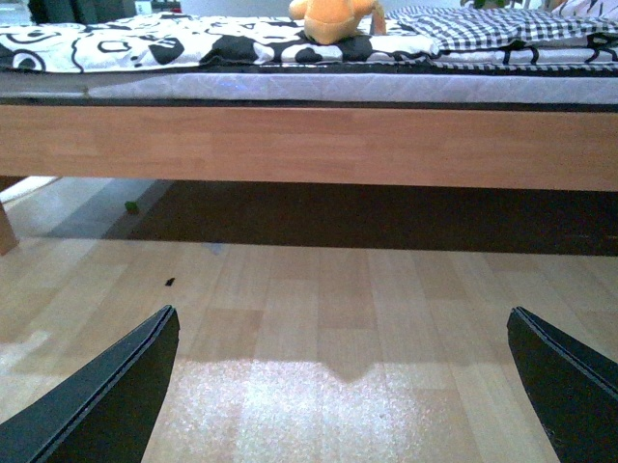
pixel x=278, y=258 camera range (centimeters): 108.8
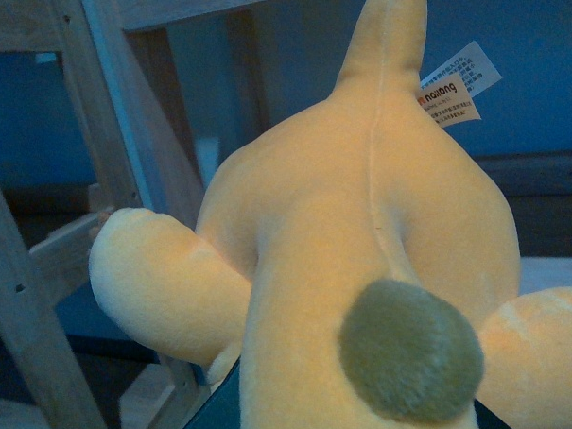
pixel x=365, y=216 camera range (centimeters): 8.6
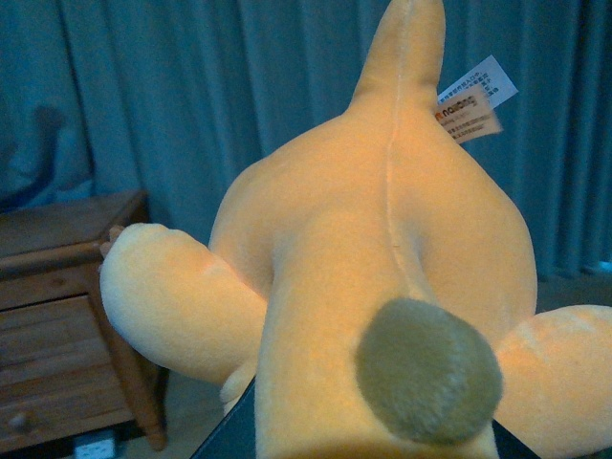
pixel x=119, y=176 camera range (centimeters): 91.0
